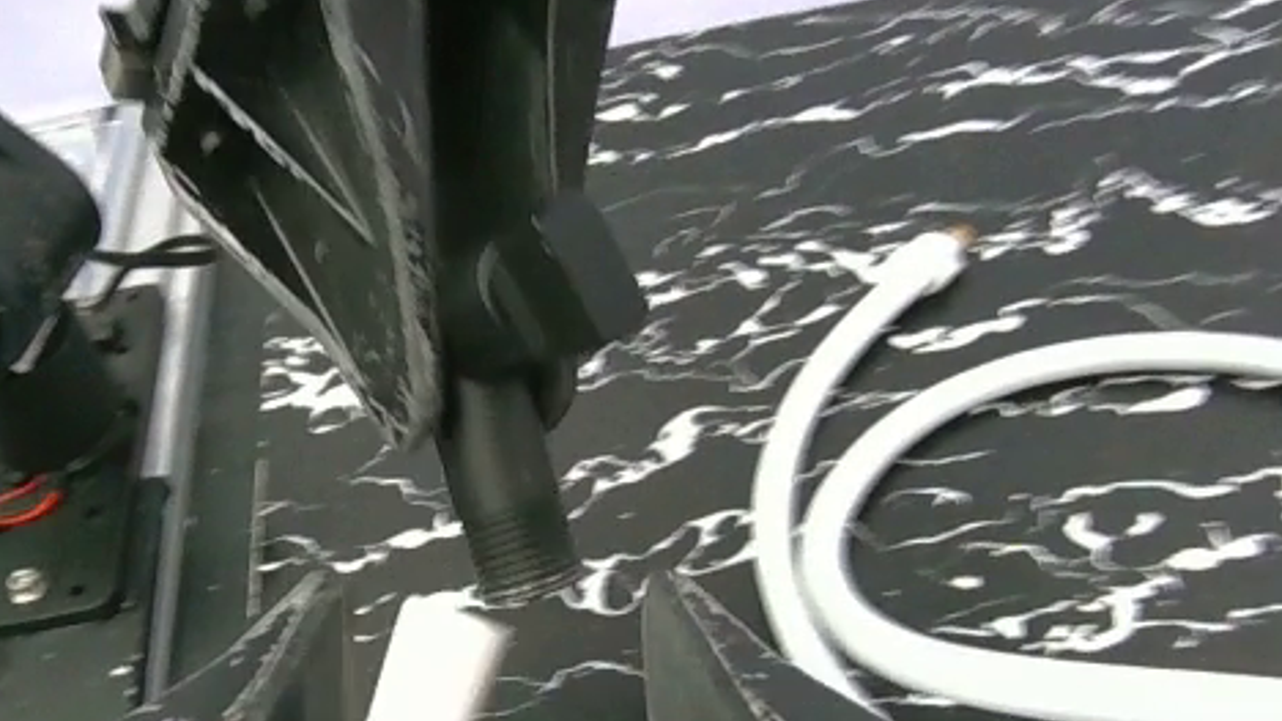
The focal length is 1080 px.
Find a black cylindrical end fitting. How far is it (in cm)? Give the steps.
Position in the image: (505, 492)
Endpoints: (476, 382), (534, 599)
Size in pixels = sqrt((534 - 476)^2 + (599 - 382)^2) = 225 px
Actual size: about 4.0 cm
Distance = focal length * actual size / size in pixels = 1080 * 4.0 / 225 = 19.2 cm
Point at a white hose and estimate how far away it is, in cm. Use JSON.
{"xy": [1198, 705], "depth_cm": 23.0}
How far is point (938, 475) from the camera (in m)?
0.403
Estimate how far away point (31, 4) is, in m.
0.635
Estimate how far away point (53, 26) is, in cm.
64.7
